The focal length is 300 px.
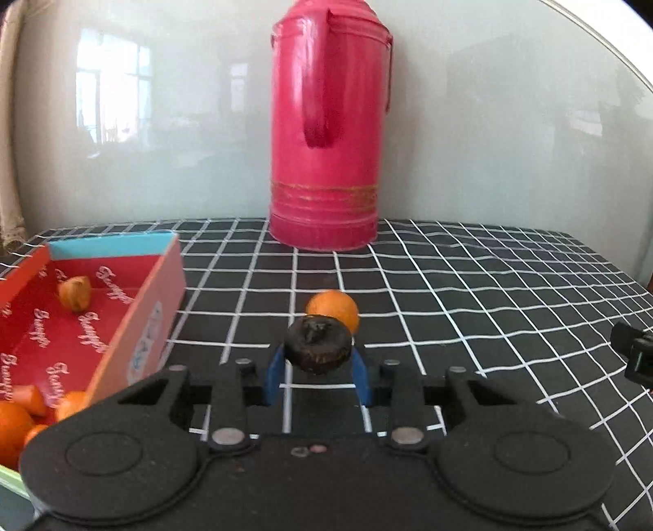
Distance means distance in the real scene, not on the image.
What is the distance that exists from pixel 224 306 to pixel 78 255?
171 mm

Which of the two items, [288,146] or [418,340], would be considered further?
[288,146]

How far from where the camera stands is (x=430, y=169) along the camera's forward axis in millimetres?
469

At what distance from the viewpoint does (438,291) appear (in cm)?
29.1

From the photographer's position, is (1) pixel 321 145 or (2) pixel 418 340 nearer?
(2) pixel 418 340

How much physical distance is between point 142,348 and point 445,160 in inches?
19.87

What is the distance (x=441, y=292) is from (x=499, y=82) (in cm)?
43.0

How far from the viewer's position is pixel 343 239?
0.36 meters

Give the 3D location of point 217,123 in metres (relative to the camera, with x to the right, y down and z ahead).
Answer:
(-0.161, -0.239, 0.416)

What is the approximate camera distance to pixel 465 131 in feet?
1.44

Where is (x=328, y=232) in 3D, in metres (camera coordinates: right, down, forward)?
(0.009, -0.052, 0.355)

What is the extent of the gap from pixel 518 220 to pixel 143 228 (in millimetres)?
694

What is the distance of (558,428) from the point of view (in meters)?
0.05

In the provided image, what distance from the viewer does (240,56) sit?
368 mm

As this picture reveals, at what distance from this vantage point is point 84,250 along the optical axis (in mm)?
238

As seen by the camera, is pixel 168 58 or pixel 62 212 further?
pixel 62 212

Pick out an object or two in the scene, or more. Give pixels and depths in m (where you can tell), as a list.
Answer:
- red cardboard box (135,323): 0.150 m
- orange fruit (334,309)
- tall red thermos (329,135): 0.300 m

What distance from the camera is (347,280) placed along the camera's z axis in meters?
0.30
